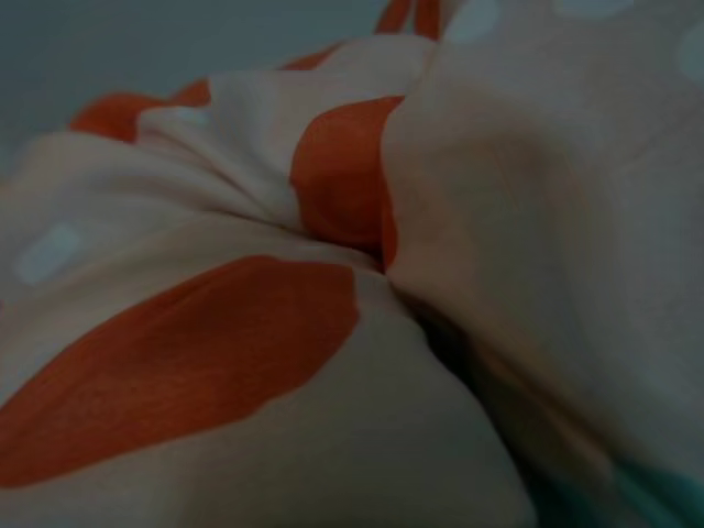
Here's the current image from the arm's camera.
Say the depth of point (309,442). In centimetres, please.

That's 6.4 cm.

Say the depth of point (213,359). In centimetres, please.

That's 6.8 cm.

Say the depth of point (431,440). In centimetres, please.

That's 6.9 cm.

Say the depth of point (301,444). In centimetres, please.

That's 6.3 cm.

Say the depth of point (310,160). In centimetres, please.

That's 8.9 cm.

